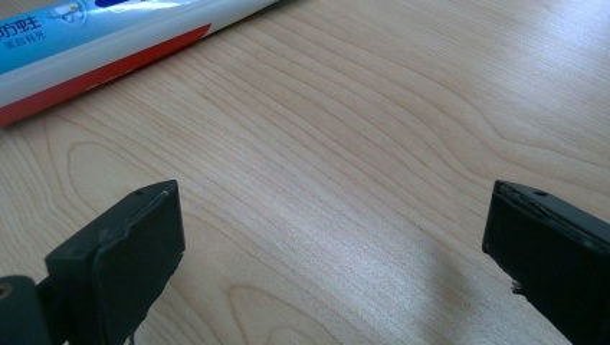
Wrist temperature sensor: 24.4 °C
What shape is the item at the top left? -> It is long and narrow, like a tube.
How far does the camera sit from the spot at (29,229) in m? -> Somewhere near 0.120 m.
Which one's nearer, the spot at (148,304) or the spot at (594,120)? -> Going with the spot at (148,304).
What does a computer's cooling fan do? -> It moves air through the computer to carry heat away from its parts.
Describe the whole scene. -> A pale wood-grain surface fills most of the view, with soft light reflecting off it. Two black gripper fingers reach in from the lower left and lower right, with empty space between them. At the top left lies part of a blue, white and red tube with Chinese characters on it.
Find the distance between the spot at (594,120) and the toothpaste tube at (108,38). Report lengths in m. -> My estimate is 0.224 m.
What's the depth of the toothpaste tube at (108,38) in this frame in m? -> About 0.142 m from the camera.
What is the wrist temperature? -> 24.4 °C
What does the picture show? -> A close view of a light wood-grain surface with two dark gripper fingers at the lower edges and part of a colorful tube at the top left.
